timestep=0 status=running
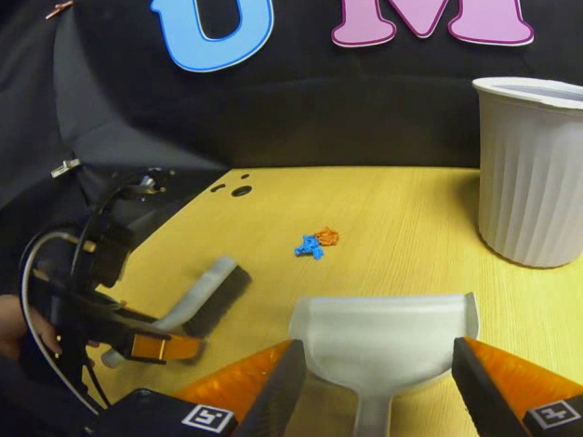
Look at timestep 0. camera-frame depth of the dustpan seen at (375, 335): 27.4 centimeters.
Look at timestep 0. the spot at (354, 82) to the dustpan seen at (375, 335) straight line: 47.0 centimeters.
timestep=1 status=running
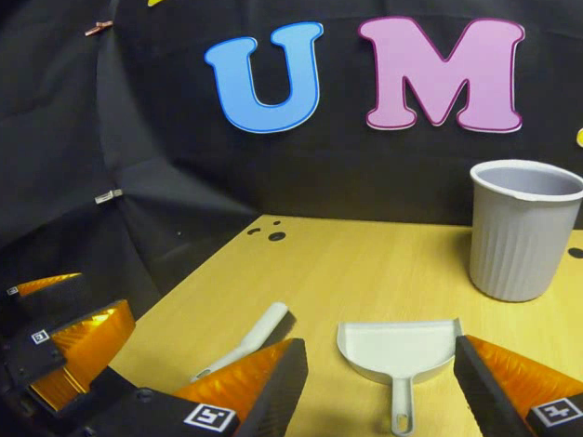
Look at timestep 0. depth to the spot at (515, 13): 26.0 centimeters.
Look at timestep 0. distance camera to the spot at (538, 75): 31.7 centimeters.
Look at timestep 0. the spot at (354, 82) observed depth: 48.4 centimeters.
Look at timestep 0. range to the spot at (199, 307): 35.0 centimeters.
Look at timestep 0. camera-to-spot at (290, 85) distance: 53.7 centimeters.
